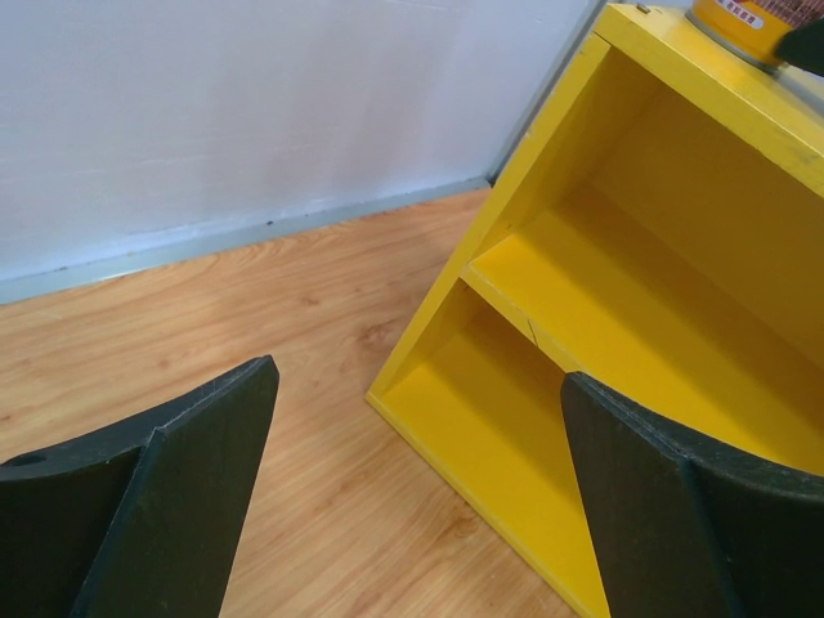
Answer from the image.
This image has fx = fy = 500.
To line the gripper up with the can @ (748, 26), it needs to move 7.0 inches to the right.
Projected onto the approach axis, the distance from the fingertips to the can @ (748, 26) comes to 8.6 inches.
